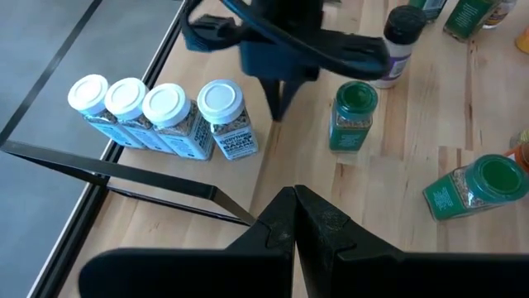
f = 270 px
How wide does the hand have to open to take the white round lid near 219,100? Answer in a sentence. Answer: The real-world width of the white round lid near 219,100 is close to 4.4 cm.
